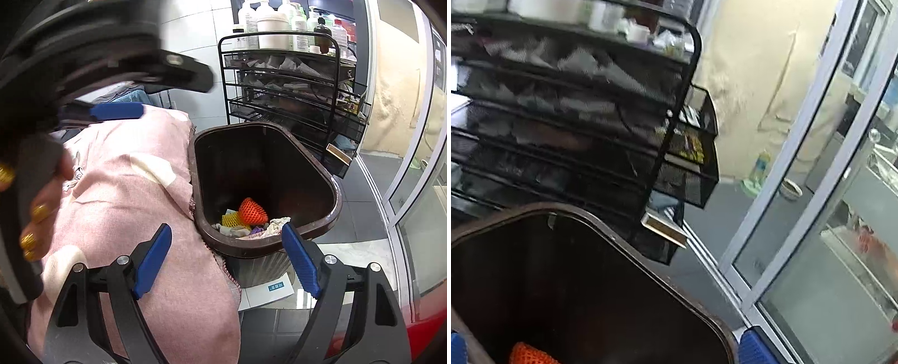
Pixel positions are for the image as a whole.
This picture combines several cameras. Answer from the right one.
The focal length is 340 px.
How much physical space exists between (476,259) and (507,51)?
0.360 metres

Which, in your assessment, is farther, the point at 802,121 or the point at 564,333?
the point at 802,121

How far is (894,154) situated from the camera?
34.46 inches

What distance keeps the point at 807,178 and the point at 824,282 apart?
35.6 cm

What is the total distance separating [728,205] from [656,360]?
157.9 cm

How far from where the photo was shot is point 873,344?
871 mm

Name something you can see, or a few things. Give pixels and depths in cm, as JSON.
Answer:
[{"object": "glossy brown bin", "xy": [718, 334], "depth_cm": 31.5}]

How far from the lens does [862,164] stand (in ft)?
3.096

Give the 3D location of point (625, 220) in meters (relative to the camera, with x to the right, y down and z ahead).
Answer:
(-0.089, 0.070, 0.618)

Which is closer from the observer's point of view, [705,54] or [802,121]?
[802,121]

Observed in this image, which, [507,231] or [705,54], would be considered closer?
[507,231]

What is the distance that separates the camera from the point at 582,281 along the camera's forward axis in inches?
16.08

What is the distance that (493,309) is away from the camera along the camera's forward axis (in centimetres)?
36.8

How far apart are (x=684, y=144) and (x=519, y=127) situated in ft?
1.008

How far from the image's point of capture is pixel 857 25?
0.891 meters

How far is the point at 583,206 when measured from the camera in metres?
0.617

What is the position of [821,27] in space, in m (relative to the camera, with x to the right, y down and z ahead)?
(0.891, -0.916, 1.732)

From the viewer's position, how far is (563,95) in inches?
21.33
